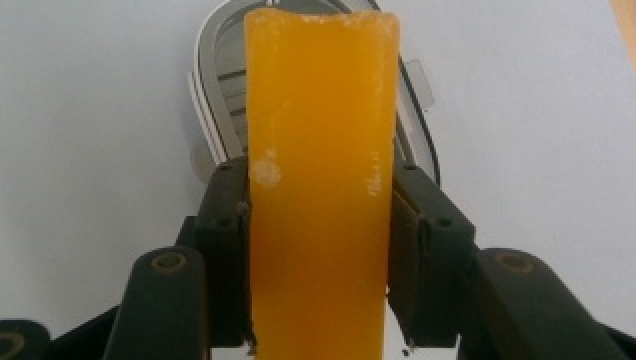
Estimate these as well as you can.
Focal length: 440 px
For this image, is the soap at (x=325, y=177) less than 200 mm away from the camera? yes
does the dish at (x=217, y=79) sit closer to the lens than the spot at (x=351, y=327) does no
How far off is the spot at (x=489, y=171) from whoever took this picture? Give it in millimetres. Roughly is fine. 252 mm
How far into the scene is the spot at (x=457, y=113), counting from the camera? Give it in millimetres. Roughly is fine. 250 mm
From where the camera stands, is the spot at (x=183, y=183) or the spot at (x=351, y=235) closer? the spot at (x=351, y=235)
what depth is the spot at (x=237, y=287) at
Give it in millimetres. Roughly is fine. 78 mm
